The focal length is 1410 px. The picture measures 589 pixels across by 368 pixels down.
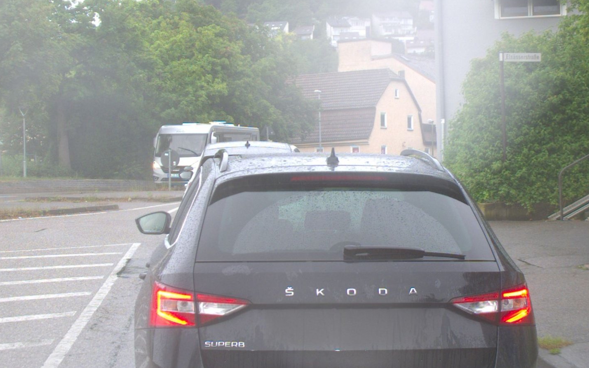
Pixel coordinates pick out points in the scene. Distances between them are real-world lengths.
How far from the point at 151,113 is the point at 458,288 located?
5259 cm

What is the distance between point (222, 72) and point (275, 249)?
5642cm

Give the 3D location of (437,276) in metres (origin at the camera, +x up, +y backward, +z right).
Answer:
(-0.34, -5.23, 0.53)

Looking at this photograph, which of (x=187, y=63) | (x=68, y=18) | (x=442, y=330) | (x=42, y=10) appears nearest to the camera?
(x=442, y=330)

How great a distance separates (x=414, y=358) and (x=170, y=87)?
55914mm

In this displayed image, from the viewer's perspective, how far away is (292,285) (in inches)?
209

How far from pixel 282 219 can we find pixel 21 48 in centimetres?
4202

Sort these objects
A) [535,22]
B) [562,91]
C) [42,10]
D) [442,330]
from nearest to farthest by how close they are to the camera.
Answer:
1. [442,330]
2. [562,91]
3. [535,22]
4. [42,10]

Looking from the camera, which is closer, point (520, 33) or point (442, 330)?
point (442, 330)

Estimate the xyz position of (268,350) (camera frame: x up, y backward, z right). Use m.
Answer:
(-0.61, -5.22, -0.09)

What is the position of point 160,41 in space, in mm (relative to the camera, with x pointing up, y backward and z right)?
(5721, -56780, -5400)

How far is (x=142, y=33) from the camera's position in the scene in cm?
5449

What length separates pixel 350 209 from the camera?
5.33 metres

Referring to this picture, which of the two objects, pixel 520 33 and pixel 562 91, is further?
pixel 520 33

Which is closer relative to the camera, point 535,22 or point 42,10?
point 535,22

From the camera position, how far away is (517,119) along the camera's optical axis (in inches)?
969

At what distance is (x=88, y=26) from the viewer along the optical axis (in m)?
52.6

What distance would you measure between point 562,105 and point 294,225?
784 inches

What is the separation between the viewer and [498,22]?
109 feet

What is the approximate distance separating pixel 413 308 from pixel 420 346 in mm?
140

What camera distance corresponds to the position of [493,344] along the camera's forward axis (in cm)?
532

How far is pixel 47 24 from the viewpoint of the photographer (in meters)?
44.4

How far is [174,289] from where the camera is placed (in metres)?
5.32
